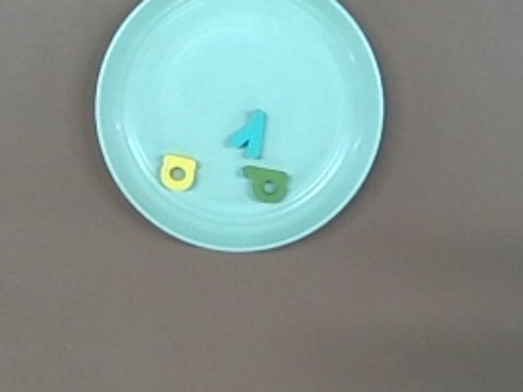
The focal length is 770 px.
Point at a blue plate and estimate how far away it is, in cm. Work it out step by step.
Location: (237, 71)
Edge pixels: (138, 7), (340, 209)
Span in pixels = sqrt((340 - 138)**2 + (209 - 7)**2) = 286 px
True span ~ 19.9 cm
Distance from the camera = focal length * true span / span in pixels = 770 * 19.9 / 286 = 53.6 cm
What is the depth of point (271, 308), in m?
0.580
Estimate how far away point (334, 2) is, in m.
0.512
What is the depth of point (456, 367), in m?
0.584
